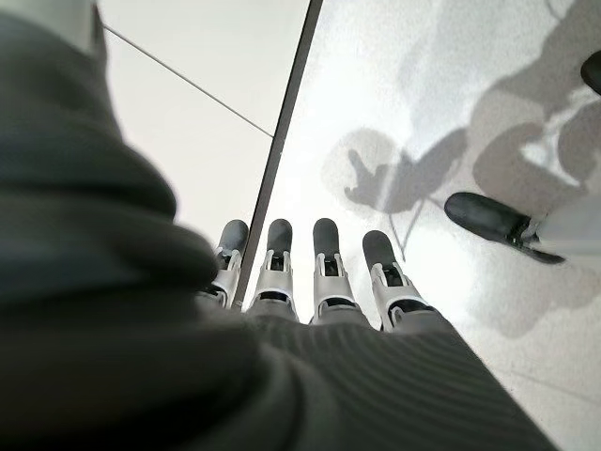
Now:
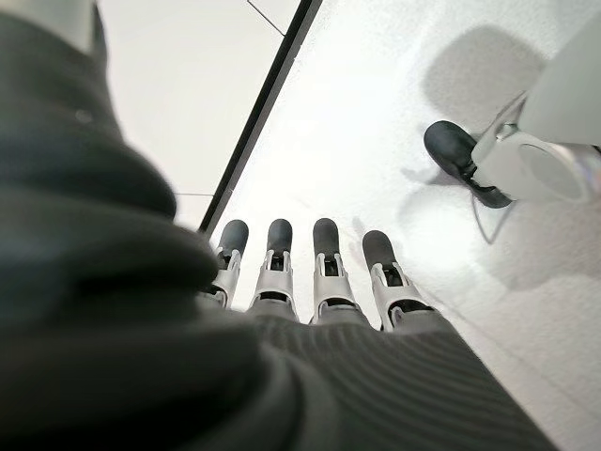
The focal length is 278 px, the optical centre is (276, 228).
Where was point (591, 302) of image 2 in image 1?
out of view
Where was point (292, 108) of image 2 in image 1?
[298, 209]
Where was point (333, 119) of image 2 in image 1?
[348, 212]
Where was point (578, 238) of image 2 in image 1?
out of view
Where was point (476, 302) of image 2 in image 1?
[583, 376]
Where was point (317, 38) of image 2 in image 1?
[307, 140]
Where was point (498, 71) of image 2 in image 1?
[505, 137]
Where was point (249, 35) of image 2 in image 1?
[250, 155]
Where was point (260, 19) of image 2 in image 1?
[258, 138]
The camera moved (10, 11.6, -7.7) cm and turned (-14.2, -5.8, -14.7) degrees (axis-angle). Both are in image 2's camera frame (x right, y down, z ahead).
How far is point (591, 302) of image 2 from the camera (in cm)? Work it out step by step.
Same point in image 1: out of view, so can't triangulate
Depth by eye ~ 42.1 cm
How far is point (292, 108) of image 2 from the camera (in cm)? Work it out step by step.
Same point in image 1: (298, 209)
Lens distortion: small
Without the rotation = (298, 209) rotated by (14.2, 5.8, 14.7) degrees = (342, 148)
Parallax in x = 342 - 292 = 50 px
Pixels from centre = 342 - 276 = 66 px
Depth = (focal length * move right - pixels from centre * move ahead) / parallax = (278 * 10 - 66 * (-7.7)) / 50 = (2780 - (-508.2)) / 50 = 3288.2 / 50 = 65.8 cm
